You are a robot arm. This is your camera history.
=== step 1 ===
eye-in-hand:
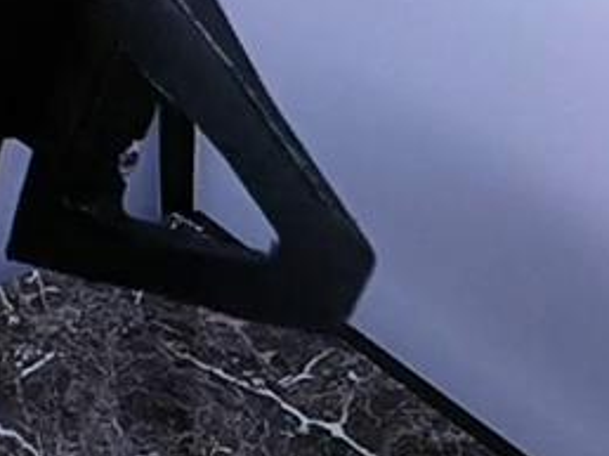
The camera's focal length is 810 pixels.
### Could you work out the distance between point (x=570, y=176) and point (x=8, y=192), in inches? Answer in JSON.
{"value_in": 22.1}

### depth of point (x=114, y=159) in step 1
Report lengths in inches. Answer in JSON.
{"value_in": 6.1}

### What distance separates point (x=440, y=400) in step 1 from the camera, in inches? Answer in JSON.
{"value_in": 28.3}

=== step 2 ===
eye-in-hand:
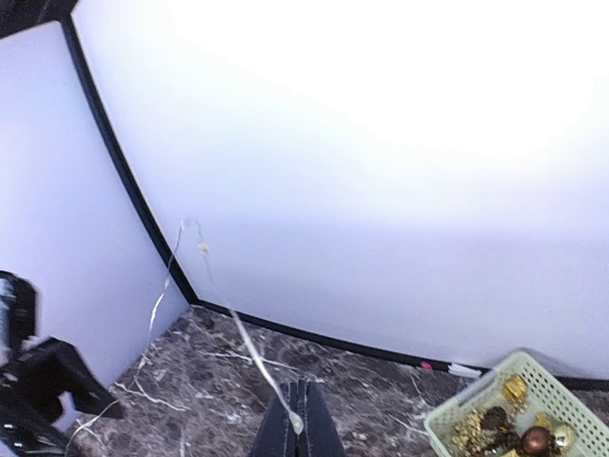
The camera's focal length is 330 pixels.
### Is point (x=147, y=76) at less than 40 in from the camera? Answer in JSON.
{"value": true}

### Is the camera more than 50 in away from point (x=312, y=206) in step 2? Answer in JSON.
{"value": false}

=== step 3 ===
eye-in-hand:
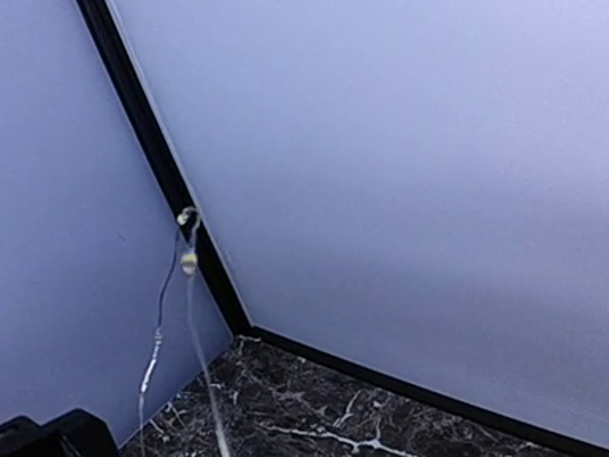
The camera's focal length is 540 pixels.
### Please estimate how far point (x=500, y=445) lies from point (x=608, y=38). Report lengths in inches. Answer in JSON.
{"value_in": 19.1}

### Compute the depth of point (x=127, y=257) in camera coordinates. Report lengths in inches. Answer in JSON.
{"value_in": 32.8}

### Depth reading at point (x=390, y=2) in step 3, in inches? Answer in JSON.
{"value_in": 17.9}

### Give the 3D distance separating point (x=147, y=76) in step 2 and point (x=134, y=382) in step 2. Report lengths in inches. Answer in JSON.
{"value_in": 29.3}

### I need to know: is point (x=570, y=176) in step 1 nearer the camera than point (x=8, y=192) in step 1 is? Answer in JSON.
{"value": true}

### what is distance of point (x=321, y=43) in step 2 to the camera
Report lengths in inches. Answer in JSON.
{"value_in": 15.0}

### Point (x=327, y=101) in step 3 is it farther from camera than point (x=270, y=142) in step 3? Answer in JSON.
{"value": false}

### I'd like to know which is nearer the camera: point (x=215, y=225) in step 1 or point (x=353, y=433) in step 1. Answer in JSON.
{"value": "point (x=353, y=433) in step 1"}

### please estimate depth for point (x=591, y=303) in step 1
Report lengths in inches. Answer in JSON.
{"value_in": 22.6}

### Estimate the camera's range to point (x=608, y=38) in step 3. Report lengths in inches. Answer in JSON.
{"value_in": 13.8}

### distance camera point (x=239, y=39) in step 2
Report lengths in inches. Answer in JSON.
{"value_in": 17.1}

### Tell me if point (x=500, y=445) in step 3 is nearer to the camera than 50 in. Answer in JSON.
{"value": true}

